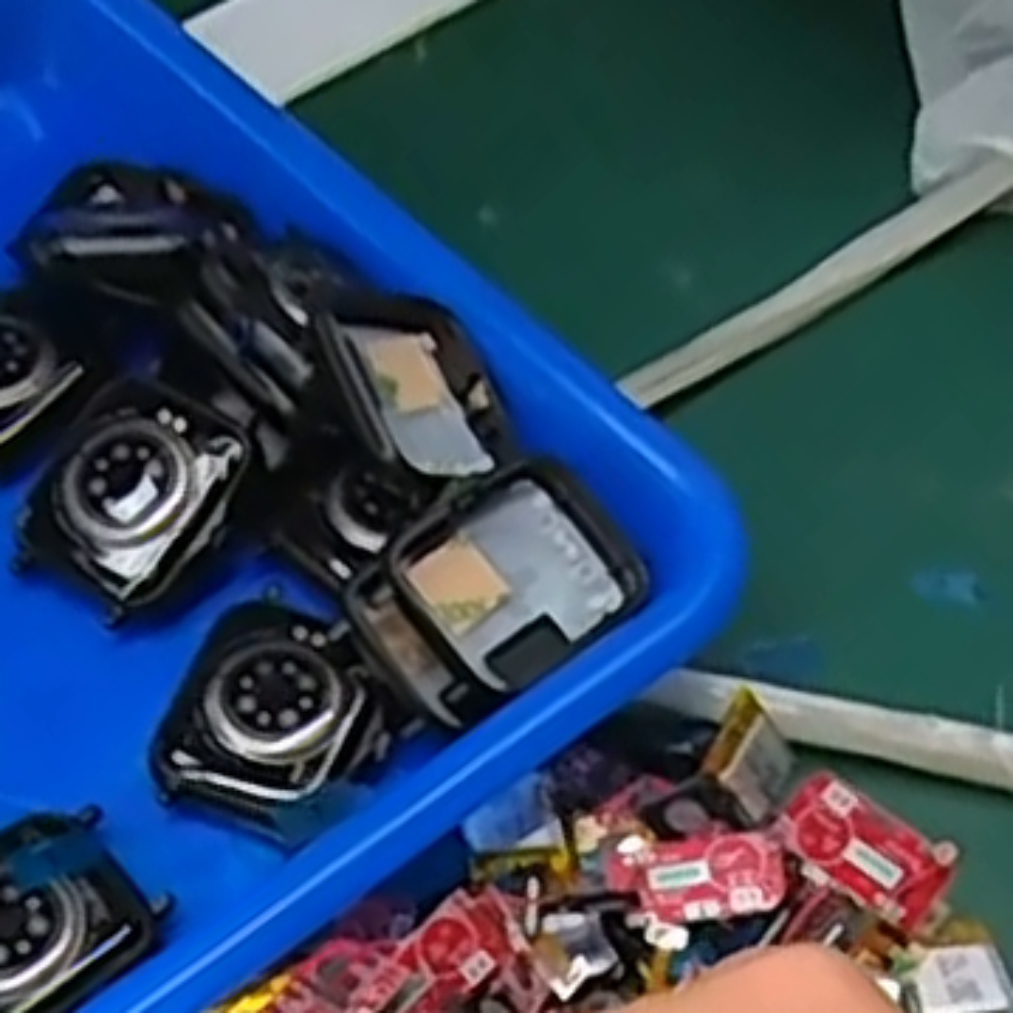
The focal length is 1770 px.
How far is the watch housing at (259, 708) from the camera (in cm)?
31.3
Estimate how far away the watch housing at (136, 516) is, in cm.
33.3
